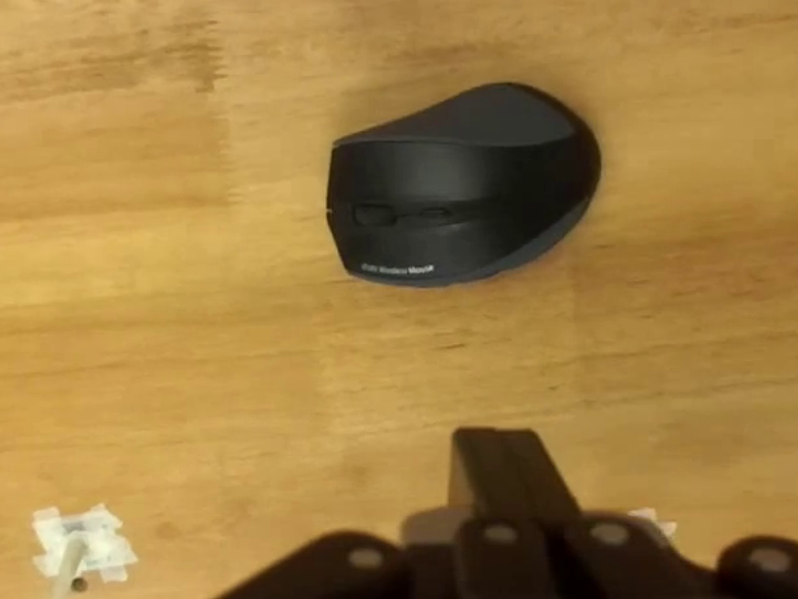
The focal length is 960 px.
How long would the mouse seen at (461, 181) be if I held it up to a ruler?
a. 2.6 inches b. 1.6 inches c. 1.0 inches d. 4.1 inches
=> d
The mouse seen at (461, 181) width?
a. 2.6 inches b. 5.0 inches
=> a
